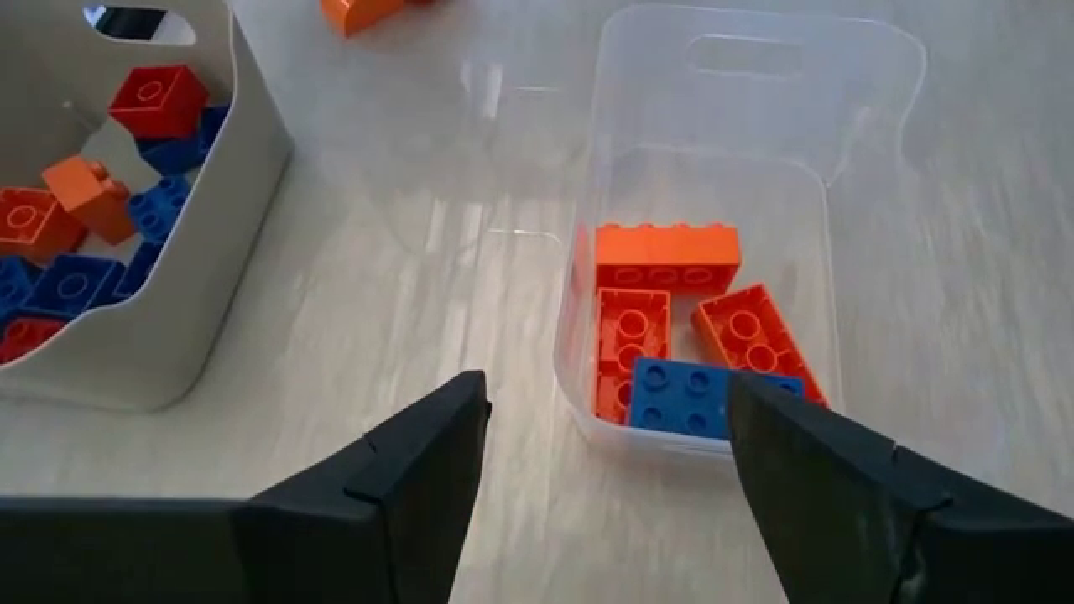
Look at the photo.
The physical width of the orange block @ (91, 195) comes out to 1.0 in.
